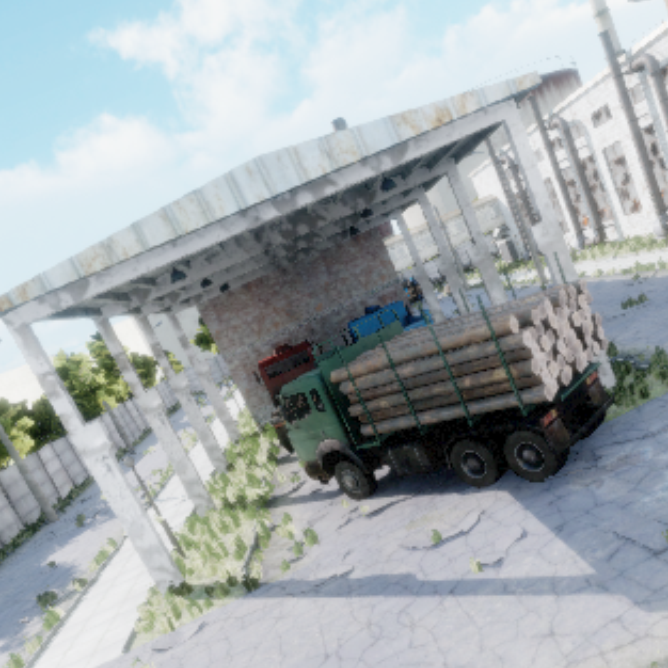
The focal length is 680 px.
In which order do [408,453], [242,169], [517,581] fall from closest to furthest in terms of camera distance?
[517,581] → [408,453] → [242,169]

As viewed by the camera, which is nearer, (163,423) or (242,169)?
(242,169)

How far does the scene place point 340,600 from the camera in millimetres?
12838

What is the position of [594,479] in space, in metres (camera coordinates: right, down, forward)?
(5.25, 2.92, 12.88)

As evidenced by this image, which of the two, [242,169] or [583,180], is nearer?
[242,169]

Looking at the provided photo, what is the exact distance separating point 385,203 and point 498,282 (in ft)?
24.5

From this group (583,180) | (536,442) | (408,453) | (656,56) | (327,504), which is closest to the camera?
(536,442)

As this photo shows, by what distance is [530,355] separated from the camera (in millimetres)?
13030

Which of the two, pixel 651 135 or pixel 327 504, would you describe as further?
pixel 651 135

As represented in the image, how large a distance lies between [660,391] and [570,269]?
4.06 m

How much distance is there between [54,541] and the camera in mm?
33922

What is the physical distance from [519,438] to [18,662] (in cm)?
1381

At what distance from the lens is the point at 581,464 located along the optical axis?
1390 centimetres

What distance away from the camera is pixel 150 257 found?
690 inches

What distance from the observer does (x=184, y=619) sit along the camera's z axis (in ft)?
51.5

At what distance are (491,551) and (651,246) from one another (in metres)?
34.5

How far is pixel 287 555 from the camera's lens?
55.0 ft

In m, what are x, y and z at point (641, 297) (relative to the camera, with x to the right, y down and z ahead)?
(12.64, -1.43, 26.98)

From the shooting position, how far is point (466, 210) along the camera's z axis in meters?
24.9

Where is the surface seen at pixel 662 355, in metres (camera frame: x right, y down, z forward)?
(9.03, 0.60, 17.75)

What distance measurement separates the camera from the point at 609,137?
48.6 meters

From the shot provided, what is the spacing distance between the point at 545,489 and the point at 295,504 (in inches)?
377

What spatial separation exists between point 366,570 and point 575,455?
206 inches
